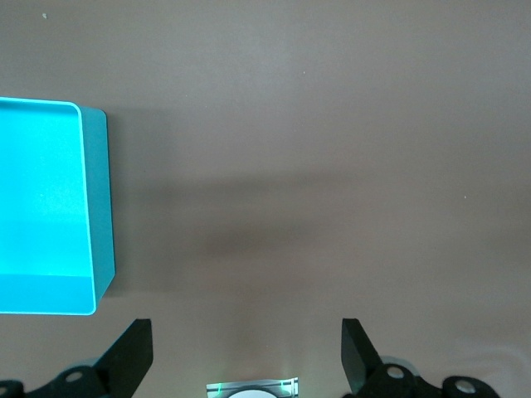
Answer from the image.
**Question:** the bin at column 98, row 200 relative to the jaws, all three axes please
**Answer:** 0.246 meters to the left, 0.038 meters up and 0.322 meters forward, relative to the hand.

